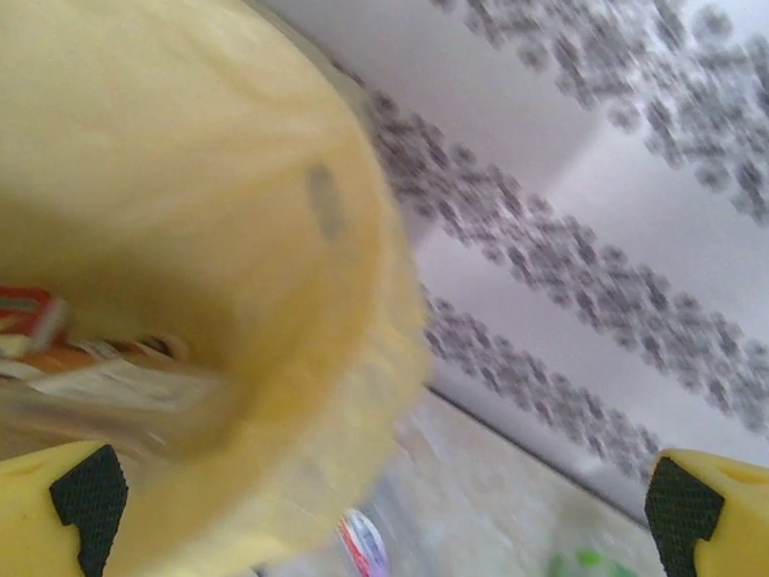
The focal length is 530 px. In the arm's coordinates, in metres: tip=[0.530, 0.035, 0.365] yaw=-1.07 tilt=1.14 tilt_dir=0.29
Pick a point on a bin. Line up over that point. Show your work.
Bin: pixel (164, 168)
Where the gripper would land: (286, 537)
Gap right in the image ≈ -0.068 m
Gap up in the image ≈ 0.188 m
Image right, in the arm's axes = (cos(yaw), sin(yaw)) = (cos(-1.07), sin(-1.07)) = (0.480, -0.877)
Image up, in the arm's axes = (-sin(yaw), cos(yaw)) = (0.877, 0.480)
Move = gap right · image right + gap up · image up = -0.068 · (0.480, -0.877) + 0.188 · (0.877, 0.480) = (0.132, 0.150) m
Target = tip + move = (0.530, 0.035) + (0.132, 0.150) = (0.662, 0.185) m
Distance to move = √(0.132² + 0.150²) = 0.200 m
Already lined up (within 0.02 m)? 0.200 ≥ 0.02, so no
